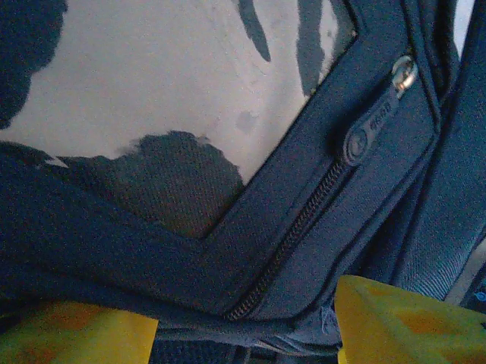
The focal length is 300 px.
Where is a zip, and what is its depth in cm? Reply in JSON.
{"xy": [363, 133], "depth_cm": 10.7}
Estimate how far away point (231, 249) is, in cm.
9.2
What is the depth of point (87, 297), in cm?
6.7
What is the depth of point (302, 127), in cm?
9.9
